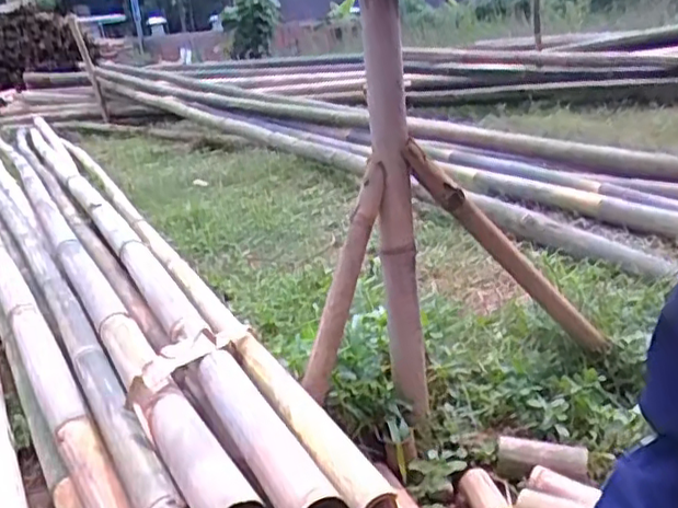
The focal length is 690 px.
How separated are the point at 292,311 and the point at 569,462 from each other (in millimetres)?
659

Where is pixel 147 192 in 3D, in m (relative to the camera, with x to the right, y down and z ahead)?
(-0.671, -0.217, 2.429)

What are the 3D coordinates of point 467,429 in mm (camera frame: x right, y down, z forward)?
(209, 286, 1131)

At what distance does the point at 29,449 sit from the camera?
3.751ft

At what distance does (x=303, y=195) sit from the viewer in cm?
226.0

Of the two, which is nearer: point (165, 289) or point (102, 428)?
point (102, 428)

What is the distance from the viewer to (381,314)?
120.7 cm

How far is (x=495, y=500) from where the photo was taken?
1011 mm

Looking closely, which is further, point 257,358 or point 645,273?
point 645,273

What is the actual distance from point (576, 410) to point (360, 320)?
384 millimetres

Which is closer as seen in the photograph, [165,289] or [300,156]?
[165,289]

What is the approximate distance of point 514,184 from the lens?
81.72 inches

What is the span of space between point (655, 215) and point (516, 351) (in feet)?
2.507

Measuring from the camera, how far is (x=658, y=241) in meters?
1.706

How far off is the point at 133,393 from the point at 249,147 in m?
1.941

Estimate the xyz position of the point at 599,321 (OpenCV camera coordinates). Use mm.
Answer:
(505, 130, 1343)

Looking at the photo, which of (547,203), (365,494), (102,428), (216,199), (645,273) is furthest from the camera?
(216,199)

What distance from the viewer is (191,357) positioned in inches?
37.70

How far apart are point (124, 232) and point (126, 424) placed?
2.523ft

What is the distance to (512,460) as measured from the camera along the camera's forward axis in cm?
104.6

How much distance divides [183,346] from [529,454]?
0.545m

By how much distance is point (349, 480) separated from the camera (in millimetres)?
695

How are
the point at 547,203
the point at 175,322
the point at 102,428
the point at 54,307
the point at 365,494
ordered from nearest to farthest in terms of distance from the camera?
the point at 365,494, the point at 102,428, the point at 175,322, the point at 54,307, the point at 547,203
